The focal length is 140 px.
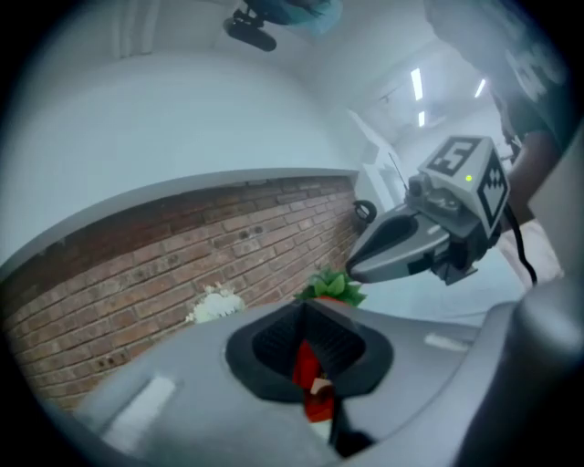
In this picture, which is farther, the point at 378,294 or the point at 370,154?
the point at 370,154

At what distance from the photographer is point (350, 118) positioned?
42.13 inches

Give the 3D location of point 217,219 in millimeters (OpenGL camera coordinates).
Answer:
(-337, 52, -530)

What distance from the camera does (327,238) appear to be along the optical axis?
889mm

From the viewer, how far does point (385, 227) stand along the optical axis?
0.475ft

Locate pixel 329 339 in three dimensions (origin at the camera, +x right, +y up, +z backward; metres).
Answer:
(0.022, -0.072, -0.077)

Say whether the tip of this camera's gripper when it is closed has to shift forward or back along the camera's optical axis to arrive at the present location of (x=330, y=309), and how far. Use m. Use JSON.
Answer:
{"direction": "back", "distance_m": 0.021}

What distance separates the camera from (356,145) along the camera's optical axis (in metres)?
1.141

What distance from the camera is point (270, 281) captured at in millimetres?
585

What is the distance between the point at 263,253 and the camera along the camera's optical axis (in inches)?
23.85

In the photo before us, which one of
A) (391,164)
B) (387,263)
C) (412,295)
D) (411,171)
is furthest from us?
(411,171)

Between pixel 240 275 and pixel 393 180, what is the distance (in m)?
3.085

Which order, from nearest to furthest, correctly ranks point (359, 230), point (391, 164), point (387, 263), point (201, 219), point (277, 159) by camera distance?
1. point (387, 263)
2. point (201, 219)
3. point (277, 159)
4. point (359, 230)
5. point (391, 164)

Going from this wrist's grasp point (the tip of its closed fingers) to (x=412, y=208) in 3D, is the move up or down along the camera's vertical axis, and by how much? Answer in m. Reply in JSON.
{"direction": "up", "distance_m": 0.081}

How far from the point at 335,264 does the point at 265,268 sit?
1.574 feet

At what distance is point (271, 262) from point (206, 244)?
287 mm

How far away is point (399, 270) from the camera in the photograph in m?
0.106

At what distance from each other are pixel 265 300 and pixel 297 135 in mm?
963

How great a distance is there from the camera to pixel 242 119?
1.883ft

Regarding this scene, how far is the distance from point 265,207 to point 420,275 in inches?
30.75

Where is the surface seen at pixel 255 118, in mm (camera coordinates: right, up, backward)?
(-236, 644, -629)

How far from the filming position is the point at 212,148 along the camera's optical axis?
0.452 m

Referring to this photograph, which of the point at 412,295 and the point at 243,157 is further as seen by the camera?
the point at 243,157

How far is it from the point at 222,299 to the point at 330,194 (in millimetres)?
1009

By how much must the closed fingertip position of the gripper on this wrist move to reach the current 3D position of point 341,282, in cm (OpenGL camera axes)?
(9.6, -6.6, -19.5)

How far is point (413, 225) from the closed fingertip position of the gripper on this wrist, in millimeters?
126

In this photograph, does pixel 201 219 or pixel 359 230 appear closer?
pixel 201 219
